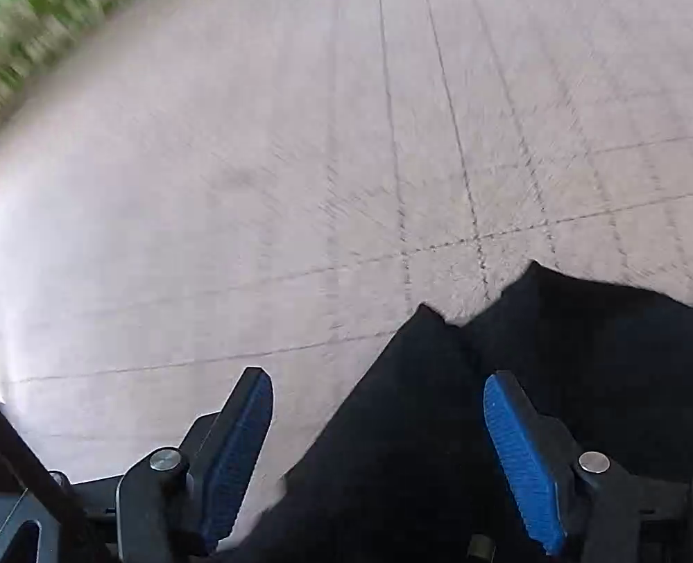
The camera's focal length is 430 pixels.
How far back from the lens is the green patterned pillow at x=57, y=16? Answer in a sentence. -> The green patterned pillow at x=57, y=16 sits 13.4in from the camera.
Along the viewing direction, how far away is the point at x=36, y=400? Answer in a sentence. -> As far as I can tell, the point at x=36, y=400 is 8.1in from the camera.
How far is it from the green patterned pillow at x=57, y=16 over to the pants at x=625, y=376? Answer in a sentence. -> The Euclidean distance from the green patterned pillow at x=57, y=16 to the pants at x=625, y=376 measures 23.7in.
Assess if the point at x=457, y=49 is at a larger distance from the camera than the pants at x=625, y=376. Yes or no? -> yes
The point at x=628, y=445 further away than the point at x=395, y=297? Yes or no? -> no
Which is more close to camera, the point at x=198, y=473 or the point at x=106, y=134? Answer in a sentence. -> Of the point at x=198, y=473 and the point at x=106, y=134, nearest the camera position is the point at x=198, y=473.
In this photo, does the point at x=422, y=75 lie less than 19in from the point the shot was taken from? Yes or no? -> yes
